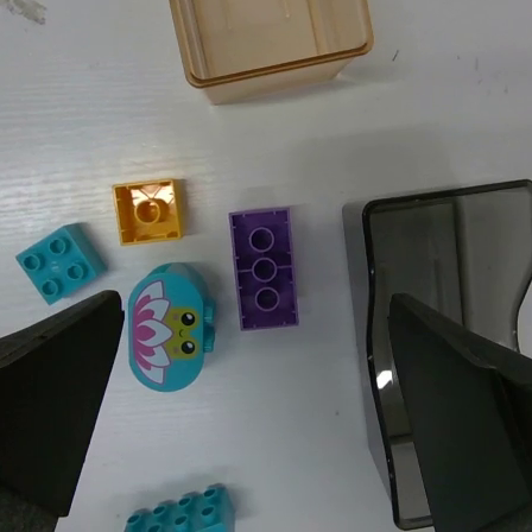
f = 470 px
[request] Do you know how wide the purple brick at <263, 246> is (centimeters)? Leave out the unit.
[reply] 3.1
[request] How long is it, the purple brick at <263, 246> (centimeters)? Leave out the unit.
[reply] 6.3
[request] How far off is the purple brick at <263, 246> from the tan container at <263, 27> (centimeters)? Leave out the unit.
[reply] 11.9
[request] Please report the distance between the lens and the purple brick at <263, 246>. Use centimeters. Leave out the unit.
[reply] 24.7
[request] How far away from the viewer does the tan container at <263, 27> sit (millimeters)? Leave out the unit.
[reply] 252
